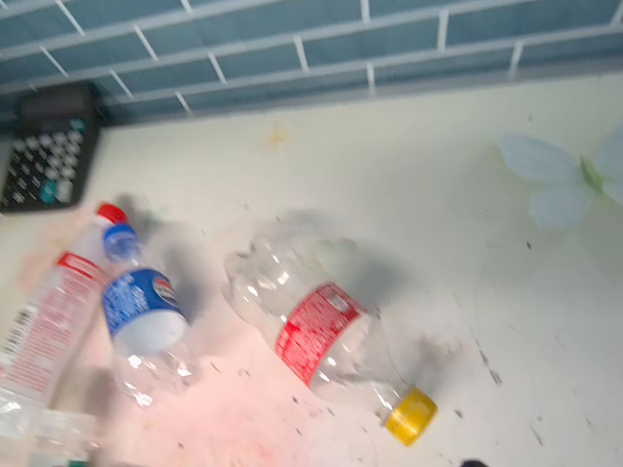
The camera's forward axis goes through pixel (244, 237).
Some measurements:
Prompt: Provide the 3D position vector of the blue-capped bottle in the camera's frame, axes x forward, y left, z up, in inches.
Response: (11.1, 3.2, -1.7)

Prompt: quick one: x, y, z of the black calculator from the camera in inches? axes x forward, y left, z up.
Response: (18.1, 9.5, 5.1)

